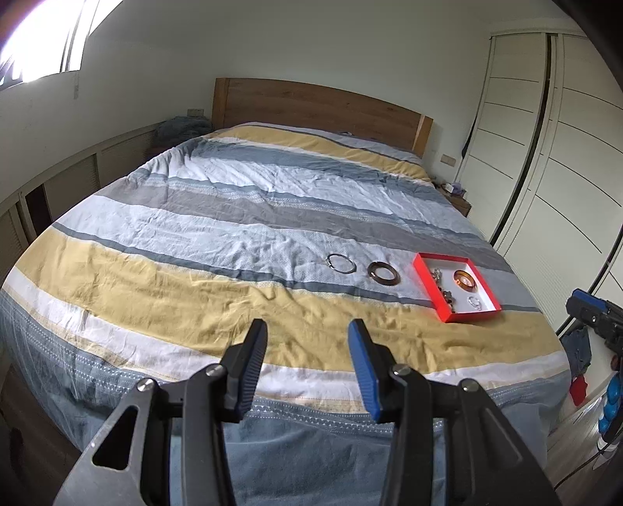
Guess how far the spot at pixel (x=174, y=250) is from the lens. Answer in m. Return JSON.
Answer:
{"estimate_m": 0.460}
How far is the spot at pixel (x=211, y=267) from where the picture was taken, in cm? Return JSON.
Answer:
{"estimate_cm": 44.9}
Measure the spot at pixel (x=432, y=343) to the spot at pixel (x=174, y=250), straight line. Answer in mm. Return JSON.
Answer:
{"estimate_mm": 565}
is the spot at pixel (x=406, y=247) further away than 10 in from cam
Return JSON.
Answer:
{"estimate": true}
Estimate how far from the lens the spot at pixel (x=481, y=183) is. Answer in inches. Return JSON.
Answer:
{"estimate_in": 63.1}
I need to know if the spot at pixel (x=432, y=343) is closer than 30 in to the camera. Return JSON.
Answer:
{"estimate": true}
